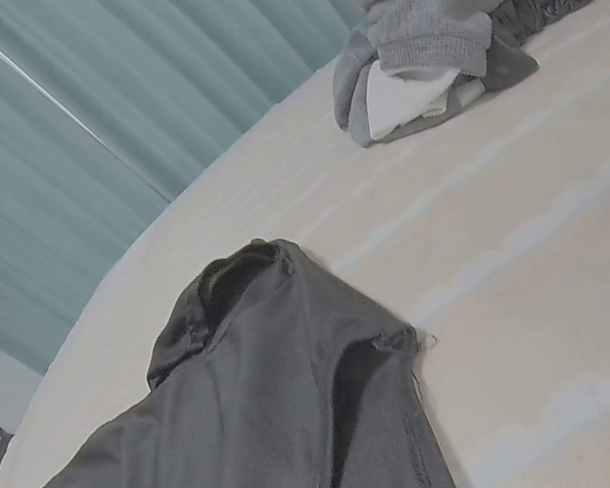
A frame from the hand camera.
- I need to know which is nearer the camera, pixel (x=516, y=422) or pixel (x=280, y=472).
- Pixel (x=516, y=422).
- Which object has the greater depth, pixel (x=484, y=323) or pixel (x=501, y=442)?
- Pixel (x=484, y=323).
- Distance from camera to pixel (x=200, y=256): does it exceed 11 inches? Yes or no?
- Yes.
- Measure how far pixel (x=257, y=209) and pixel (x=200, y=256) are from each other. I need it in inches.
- 4.3 inches.
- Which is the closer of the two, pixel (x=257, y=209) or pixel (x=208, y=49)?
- Pixel (x=257, y=209).
